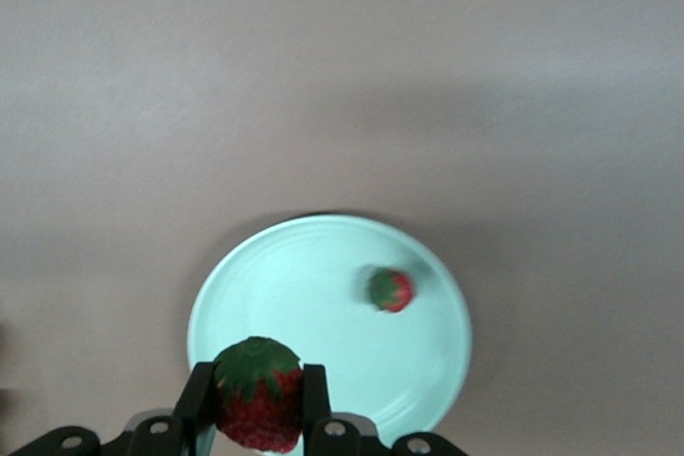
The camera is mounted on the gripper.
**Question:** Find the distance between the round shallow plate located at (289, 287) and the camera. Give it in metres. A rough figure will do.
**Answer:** Roughly 0.35 metres from the viewpoint.

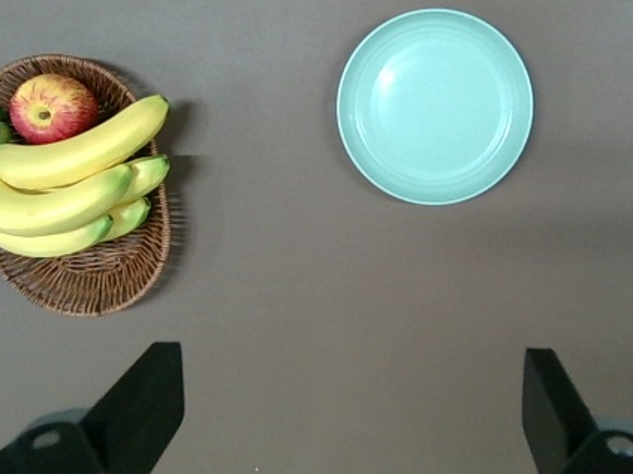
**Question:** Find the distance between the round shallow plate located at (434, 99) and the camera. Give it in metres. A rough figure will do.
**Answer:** Roughly 0.61 metres from the viewpoint.

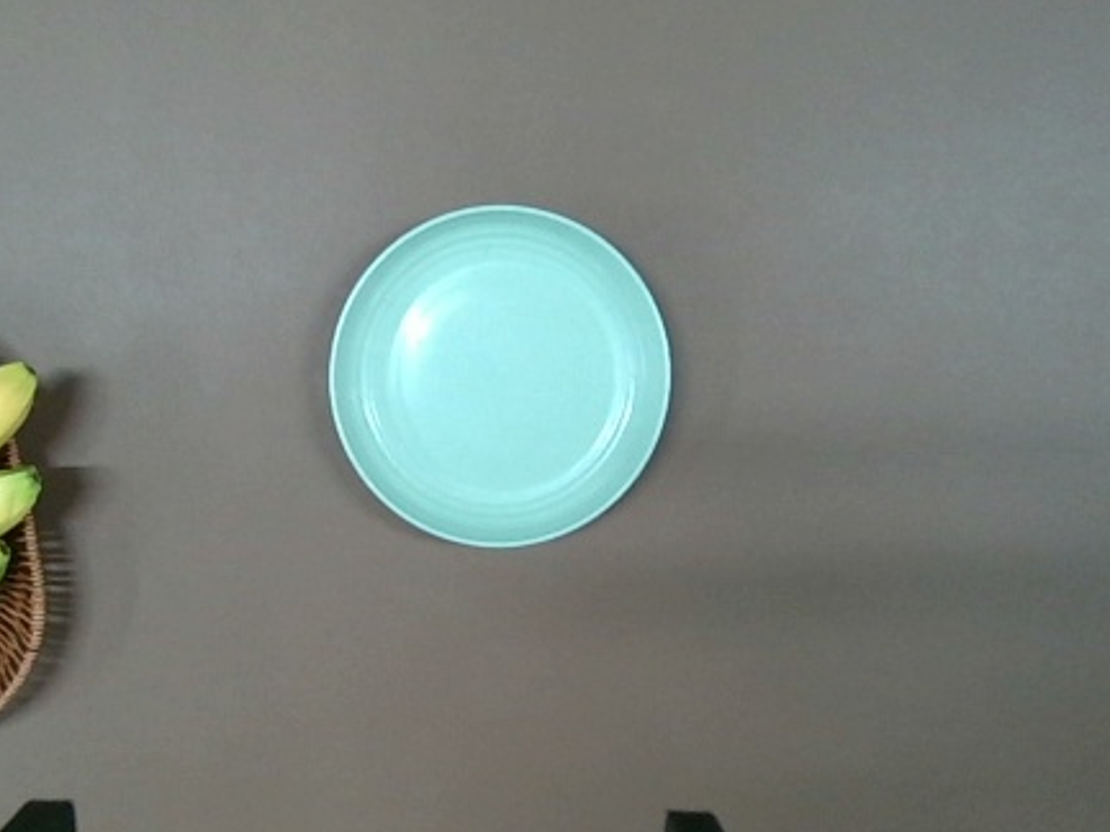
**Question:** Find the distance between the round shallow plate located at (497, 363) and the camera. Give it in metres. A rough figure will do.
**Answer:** Roughly 0.60 metres from the viewpoint.

